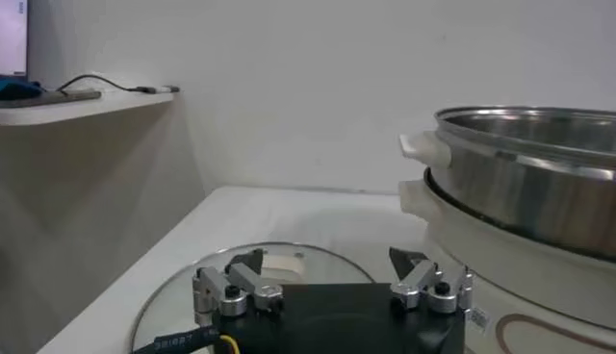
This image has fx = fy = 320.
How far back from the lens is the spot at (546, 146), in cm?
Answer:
Its depth is about 22.0 centimeters.
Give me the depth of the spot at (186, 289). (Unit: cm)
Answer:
Roughly 40.4 centimeters from the viewpoint.
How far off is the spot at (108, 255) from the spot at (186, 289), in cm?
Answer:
Just about 61.2 centimeters.
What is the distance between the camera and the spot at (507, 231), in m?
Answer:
Its depth is about 0.251 meters.
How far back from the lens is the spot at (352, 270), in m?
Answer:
About 0.439 meters from the camera.
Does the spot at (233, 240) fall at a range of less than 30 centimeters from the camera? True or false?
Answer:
False.
